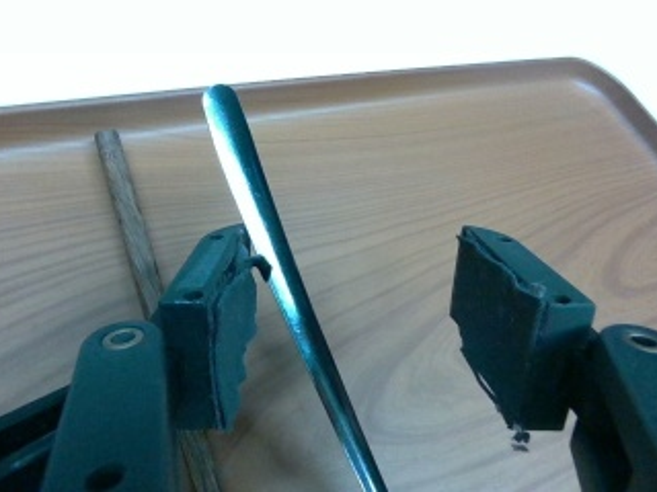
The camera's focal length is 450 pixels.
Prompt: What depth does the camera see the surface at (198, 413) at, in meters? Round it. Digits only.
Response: 0.07

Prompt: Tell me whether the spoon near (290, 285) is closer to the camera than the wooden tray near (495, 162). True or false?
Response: True.

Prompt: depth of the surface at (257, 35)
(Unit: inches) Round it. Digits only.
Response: 8

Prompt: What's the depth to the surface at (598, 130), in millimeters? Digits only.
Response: 260

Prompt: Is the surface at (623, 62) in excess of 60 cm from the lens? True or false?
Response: False.

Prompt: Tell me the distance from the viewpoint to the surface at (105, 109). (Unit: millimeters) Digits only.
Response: 142

